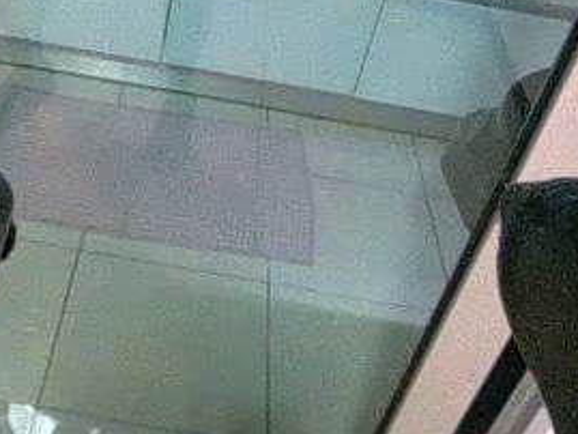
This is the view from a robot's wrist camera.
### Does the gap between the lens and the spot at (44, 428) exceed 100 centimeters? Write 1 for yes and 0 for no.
0

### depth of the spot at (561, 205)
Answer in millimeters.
It's about 95 millimeters away.

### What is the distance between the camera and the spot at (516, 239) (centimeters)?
Depth: 10.4 centimeters.

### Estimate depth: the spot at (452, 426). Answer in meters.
About 0.736 meters from the camera.

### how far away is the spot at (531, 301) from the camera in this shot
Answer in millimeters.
Maybe 101 millimeters.

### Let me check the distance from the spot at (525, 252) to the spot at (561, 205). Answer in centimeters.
The distance is about 0.9 centimeters.

